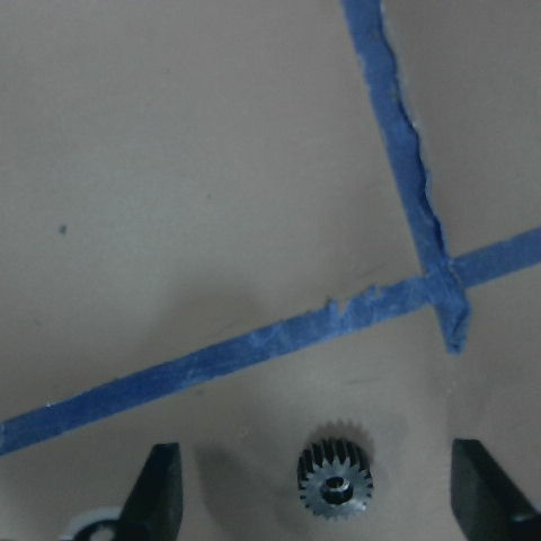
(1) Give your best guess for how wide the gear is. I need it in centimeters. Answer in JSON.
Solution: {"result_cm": 2.2}
